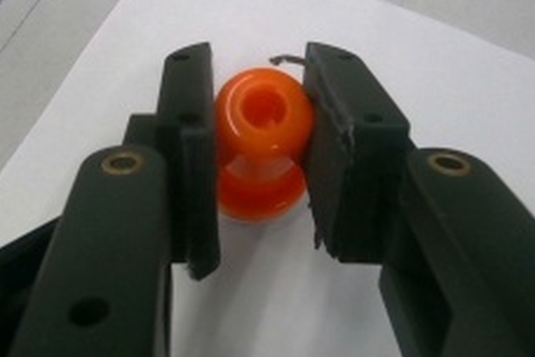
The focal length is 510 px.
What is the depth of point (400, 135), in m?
0.079
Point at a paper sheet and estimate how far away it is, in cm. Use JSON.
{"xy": [282, 332], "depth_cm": 10.5}
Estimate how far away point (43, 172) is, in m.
0.120
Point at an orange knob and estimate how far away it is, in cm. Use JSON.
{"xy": [261, 102], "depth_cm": 10.4}
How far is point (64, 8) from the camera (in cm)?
13.9
